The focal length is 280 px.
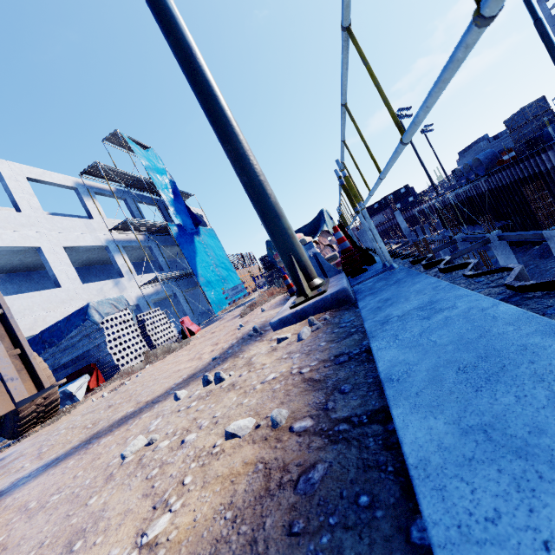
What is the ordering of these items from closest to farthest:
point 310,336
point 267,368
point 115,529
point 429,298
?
point 115,529
point 429,298
point 267,368
point 310,336

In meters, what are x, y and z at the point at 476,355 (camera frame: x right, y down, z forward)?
(0.69, 0.27, 0.96)

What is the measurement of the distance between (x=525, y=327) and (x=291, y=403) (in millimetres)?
983

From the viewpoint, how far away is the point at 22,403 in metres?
4.47

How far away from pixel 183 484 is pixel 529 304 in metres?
1.66

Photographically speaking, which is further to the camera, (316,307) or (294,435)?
(316,307)

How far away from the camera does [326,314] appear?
291cm

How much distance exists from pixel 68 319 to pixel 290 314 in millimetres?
9519

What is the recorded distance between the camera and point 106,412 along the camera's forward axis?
4488 mm

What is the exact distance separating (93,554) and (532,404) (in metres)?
1.49

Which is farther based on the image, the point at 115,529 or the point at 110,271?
the point at 110,271

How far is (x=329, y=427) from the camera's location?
40.8 inches

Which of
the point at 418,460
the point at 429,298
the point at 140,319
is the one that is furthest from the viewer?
the point at 140,319

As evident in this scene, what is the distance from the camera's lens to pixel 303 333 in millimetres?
2457

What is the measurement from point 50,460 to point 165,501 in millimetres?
2632

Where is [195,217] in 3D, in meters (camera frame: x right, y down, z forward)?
(-7.28, -5.36, 24.66)

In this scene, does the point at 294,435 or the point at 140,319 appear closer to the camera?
the point at 294,435

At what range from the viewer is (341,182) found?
3574 millimetres

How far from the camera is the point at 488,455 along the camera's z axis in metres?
0.61

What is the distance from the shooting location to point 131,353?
9.77 meters

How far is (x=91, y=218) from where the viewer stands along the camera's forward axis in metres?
17.0

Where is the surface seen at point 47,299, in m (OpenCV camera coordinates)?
(-10.19, 0.98, 12.28)

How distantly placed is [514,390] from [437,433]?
0.24 metres
